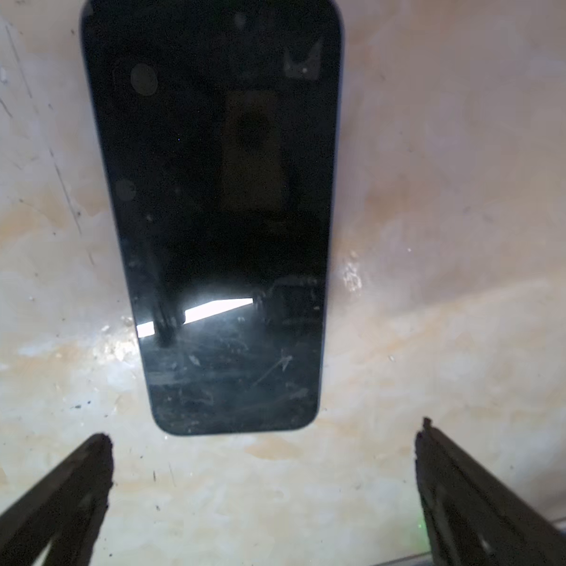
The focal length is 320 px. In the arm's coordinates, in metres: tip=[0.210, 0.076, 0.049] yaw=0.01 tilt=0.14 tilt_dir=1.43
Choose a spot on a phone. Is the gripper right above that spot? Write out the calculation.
Phone: pixel (216, 79)
Going straight down, the gripper lands at: (259, 380)
Error right in the picture ≈ -0.012 m
Error up in the picture ≈ 0.098 m
Picture right, in the arm's axes = (cos(yaw), sin(yaw)) = (cos(0.01), sin(0.01)) = (1.000, 0.010)
Picture up, in the arm's axes = (-sin(yaw), cos(yaw)) = (-0.010, 1.000)
Move = error right * picture right + error up * picture up = -0.012 * (1.000, 0.010) + 0.098 * (-0.010, 1.000) = (-0.013, 0.098) m
Goal = tip + move = (0.210, 0.076) + (-0.013, 0.098) = (0.197, 0.174) m
Length of the move = sqrt((-0.013)^2 + 0.098^2) = 0.099 m
Lined up (within 0.02 m)? 0.099 >= 0.02, so no
